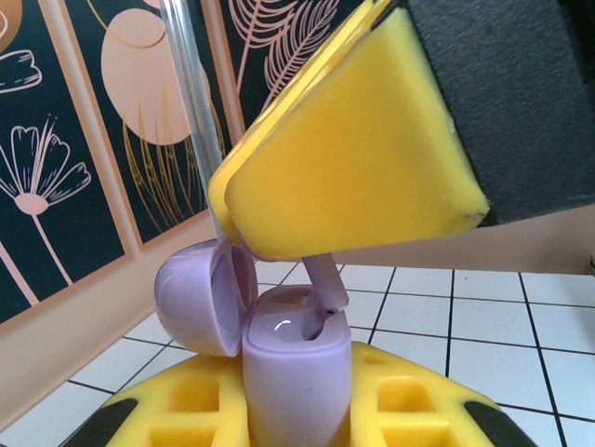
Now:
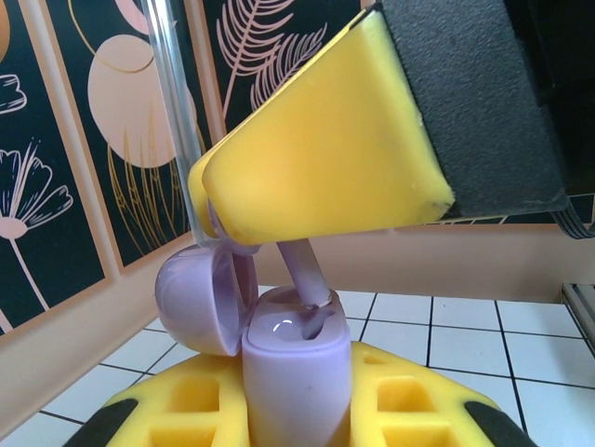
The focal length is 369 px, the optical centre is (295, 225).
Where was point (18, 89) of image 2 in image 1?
[32, 65]
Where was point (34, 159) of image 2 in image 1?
[52, 136]
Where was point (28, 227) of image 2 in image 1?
[49, 203]
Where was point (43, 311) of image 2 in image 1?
[66, 286]
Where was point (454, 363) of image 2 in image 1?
[476, 334]
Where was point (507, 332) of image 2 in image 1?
[532, 303]
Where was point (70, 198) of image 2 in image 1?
[88, 175]
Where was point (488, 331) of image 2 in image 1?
[512, 303]
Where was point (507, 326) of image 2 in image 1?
[532, 297]
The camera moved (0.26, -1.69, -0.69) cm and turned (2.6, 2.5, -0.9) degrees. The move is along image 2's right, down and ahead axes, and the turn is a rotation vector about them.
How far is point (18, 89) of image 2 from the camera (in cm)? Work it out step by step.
Same point in image 1: (32, 65)
Lens distortion: small
Corrected for the turn = (32, 65) rotated by (-2.6, -2.5, 0.9) degrees = (15, 75)
Disparity in y = 75 - 89 = -14 px
Pixels from centre = 75 - 225 = -150 px
Depth = (focal length * move down - pixels from centre * move ahead) / disparity = (369 * (-1.69) - (-150) * (-0.69)) / (-14) = (-623.61 - 103.5) / (-14) = -727.11 / (-14) = 51.9 cm
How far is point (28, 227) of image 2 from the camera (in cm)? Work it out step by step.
Same point in image 1: (49, 203)
Lens distortion: small
Corrected for the turn = (49, 203) rotated by (-2.6, -2.5, 0.9) degrees = (26, 215)
Disparity in y = 215 - 227 = -12 px
Pixels from centre = 215 - 225 = -10 px
Depth = (focal length * move down - pixels from centre * move ahead) / disparity = (369 * (-1.69) - (-10) * (-0.69)) / (-12) = (-623.61 - 6.9) / (-12) = -630.51 / (-12) = 52.5 cm
